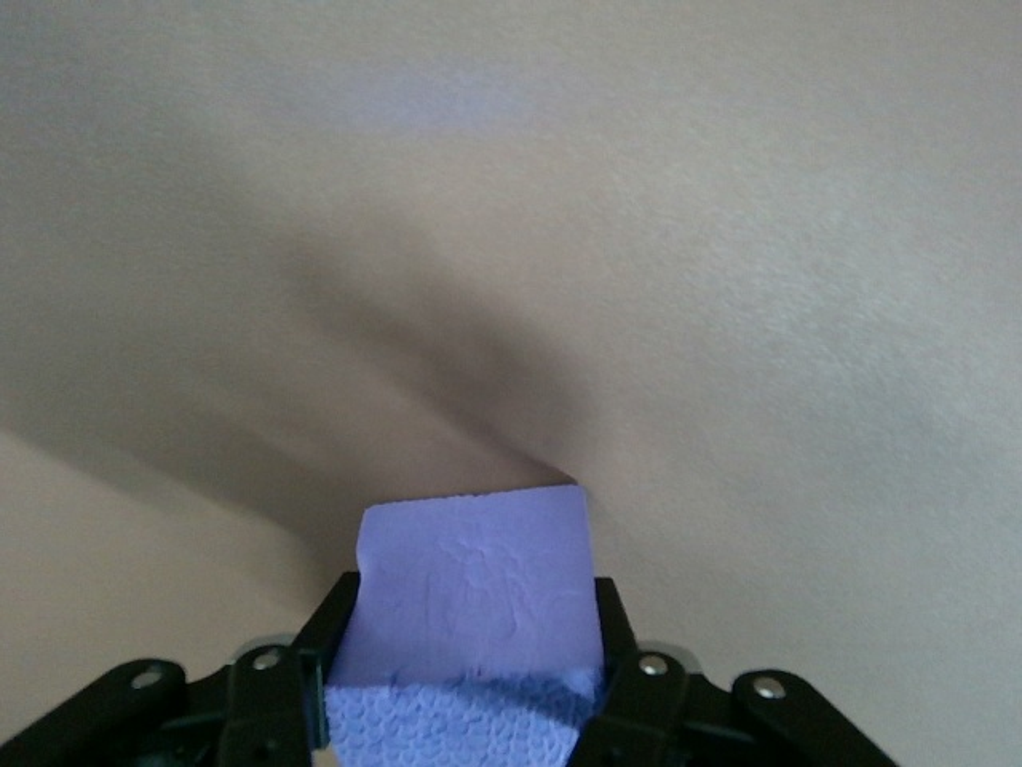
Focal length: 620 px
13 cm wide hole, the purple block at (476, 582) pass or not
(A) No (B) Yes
B
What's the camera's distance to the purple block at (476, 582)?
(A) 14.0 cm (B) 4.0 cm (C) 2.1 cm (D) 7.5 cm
A
